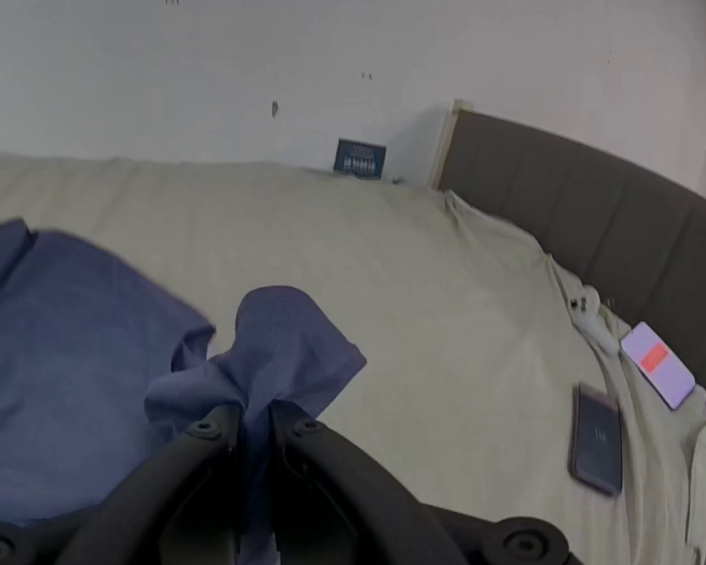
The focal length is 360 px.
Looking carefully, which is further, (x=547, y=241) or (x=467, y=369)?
(x=547, y=241)

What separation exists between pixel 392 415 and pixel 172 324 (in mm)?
213

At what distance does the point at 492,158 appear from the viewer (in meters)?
0.941

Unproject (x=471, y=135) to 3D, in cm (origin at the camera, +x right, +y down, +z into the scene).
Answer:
(38.6, -43.6, 102.3)

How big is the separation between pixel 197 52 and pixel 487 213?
2.986 feet

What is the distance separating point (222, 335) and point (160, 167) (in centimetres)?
62.7

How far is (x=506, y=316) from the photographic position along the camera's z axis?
512 millimetres

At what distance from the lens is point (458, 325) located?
46.1 cm

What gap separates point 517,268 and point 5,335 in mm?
785

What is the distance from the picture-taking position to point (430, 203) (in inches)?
37.02

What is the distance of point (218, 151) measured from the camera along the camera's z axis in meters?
0.932

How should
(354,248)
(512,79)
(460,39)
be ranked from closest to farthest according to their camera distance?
(354,248) → (460,39) → (512,79)

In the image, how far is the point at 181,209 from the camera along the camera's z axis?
547 mm

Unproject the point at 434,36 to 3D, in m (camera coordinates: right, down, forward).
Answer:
(0.320, -0.795, 1.002)

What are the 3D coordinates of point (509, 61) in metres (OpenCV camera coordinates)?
(0.664, -0.816, 1.156)

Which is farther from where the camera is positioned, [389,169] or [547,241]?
[389,169]

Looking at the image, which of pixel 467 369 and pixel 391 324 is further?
pixel 391 324

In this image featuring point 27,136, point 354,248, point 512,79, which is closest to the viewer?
point 354,248

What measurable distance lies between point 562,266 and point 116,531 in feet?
2.821

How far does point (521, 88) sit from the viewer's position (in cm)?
123.7

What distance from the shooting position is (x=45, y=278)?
0.265 m

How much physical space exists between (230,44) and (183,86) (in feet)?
0.587

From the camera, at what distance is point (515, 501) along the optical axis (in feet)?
0.852
